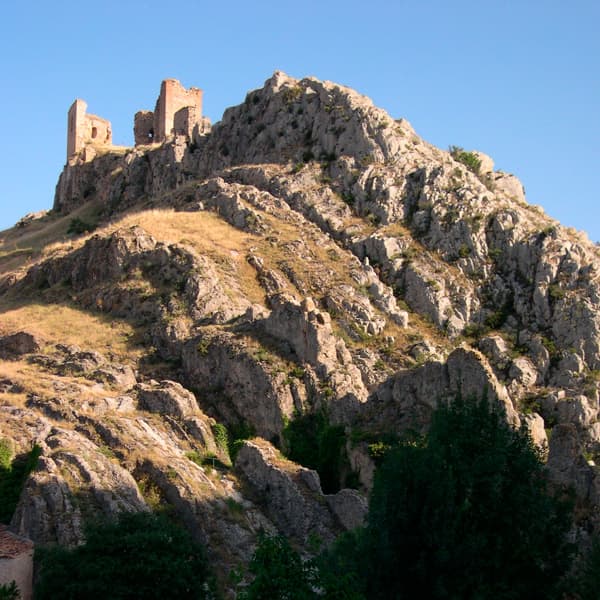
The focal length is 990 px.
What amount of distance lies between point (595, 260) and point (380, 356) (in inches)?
537

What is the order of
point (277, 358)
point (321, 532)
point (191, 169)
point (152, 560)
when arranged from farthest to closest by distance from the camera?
point (191, 169) > point (277, 358) > point (321, 532) > point (152, 560)

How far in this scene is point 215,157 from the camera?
70188mm

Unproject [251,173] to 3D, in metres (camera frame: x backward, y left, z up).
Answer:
(-63.47, 3.11, 8.12)

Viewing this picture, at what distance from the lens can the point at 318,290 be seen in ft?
164

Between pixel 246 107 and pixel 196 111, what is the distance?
20.9ft

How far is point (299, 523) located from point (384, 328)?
13.6 m

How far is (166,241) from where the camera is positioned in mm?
53438

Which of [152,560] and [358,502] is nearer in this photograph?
[152,560]

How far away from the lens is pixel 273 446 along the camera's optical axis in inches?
1617

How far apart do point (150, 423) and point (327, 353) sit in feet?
27.9

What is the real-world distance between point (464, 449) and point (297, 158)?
3615cm

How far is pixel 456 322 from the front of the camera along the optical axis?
50000mm

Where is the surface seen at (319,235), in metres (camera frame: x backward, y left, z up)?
(-55.50, -1.09, 3.62)

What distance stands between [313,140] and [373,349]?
877 inches

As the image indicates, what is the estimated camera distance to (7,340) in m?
48.0

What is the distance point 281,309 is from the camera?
45.1 metres

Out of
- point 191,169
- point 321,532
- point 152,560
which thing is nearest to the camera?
point 152,560

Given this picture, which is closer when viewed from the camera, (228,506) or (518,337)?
(228,506)

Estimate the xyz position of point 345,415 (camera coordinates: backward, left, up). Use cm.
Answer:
(-4159, -191, -486)

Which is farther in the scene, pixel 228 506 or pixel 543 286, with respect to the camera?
pixel 543 286

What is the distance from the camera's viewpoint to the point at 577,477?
35.8 meters

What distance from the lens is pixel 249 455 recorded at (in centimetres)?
3969
